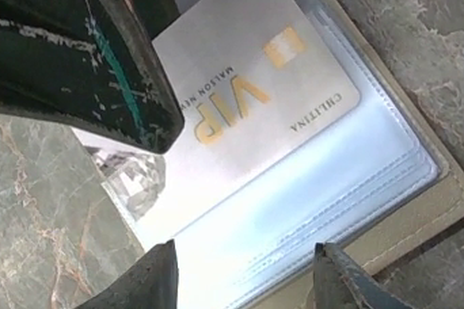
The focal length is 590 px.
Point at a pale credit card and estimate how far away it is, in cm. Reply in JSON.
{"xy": [263, 86], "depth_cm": 18.1}
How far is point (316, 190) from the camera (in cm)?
17.8
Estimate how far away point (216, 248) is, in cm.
18.9
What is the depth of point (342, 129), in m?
0.174
